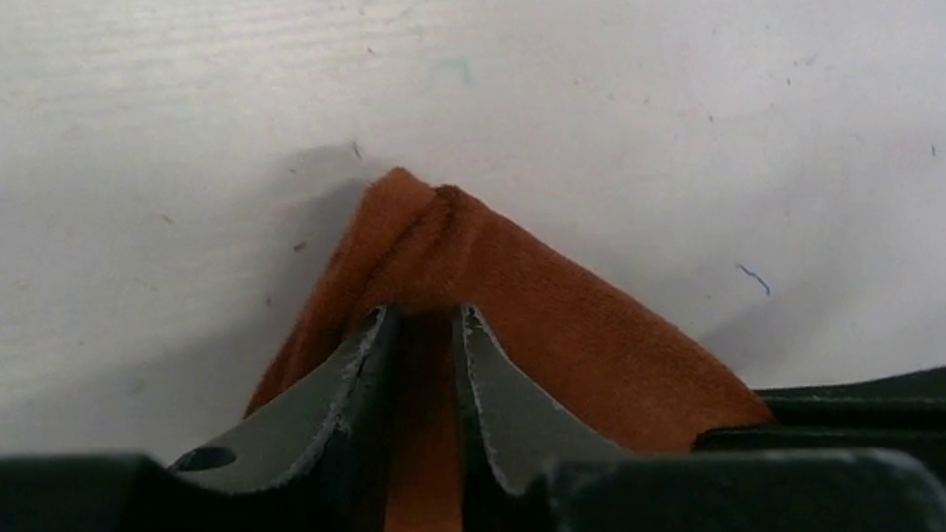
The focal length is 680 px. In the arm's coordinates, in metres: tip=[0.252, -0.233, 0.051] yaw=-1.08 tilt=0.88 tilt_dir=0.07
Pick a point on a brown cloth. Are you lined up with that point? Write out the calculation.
Brown cloth: at (423, 248)
Going straight down, the gripper lands at: (426, 314)
Offset right in the image ≈ -0.001 m
Offset up in the image ≈ 0.014 m
Image right, in the arm's axes = (cos(yaw), sin(yaw)) = (cos(-1.08), sin(-1.08)) = (0.471, -0.882)
Image up, in the arm's axes = (-sin(yaw), cos(yaw)) = (0.882, 0.471)
Move = offset right · image right + offset up · image up = -0.001 · (0.471, -0.882) + 0.014 · (0.882, 0.471) = (0.012, 0.007) m
New position = tip + move = (0.252, -0.233) + (0.012, 0.007) = (0.264, -0.226) m
Distance to move = √(0.012² + 0.007²) = 0.014 m
Lined up (within 0.02 m)? 0.014 < 0.02, so yes
